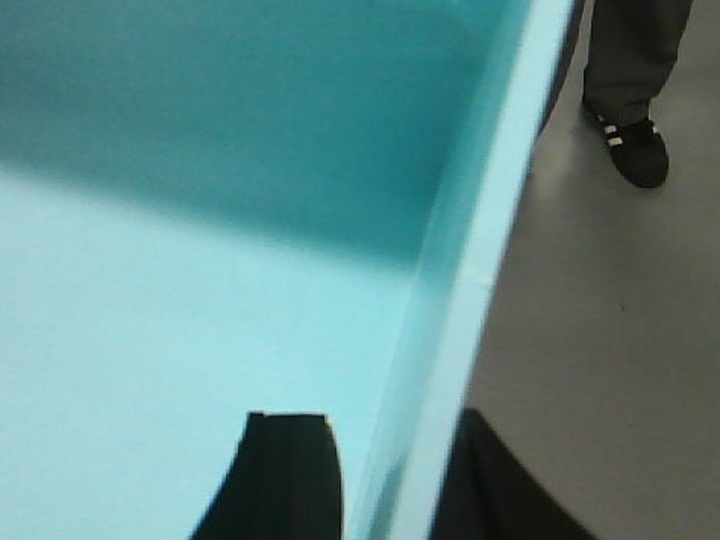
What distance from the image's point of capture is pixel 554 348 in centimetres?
130.6

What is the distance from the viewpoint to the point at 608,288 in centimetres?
136.3

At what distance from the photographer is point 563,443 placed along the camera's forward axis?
122.9 centimetres

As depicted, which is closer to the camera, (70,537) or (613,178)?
(70,537)

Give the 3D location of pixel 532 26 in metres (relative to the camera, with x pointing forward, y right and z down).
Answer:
(0.114, 0.026, -0.037)

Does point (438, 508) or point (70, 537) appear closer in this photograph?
point (438, 508)

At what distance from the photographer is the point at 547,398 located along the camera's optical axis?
1260 millimetres

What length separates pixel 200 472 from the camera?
20.5 cm

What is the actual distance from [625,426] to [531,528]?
4.073 feet

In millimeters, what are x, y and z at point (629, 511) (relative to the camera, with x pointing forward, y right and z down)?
(1192, 423, 380)

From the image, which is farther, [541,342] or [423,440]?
[541,342]

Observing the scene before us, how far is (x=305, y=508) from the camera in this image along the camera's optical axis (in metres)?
0.091

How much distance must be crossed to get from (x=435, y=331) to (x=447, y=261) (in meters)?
0.018

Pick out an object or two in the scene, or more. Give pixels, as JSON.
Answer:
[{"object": "bin", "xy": [147, 257]}]

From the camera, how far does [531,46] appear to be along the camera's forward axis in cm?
11.4

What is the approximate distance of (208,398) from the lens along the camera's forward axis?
0.204 meters

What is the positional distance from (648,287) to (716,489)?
1.180 feet

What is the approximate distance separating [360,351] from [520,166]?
4.17 inches
